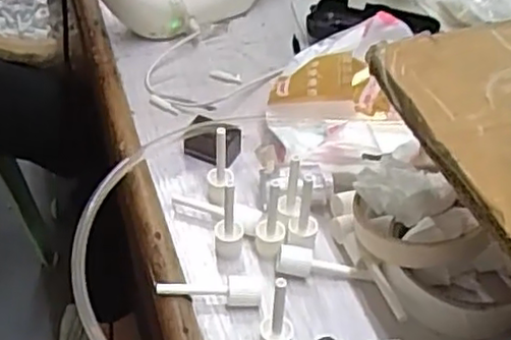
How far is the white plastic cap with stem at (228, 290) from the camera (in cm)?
43.0
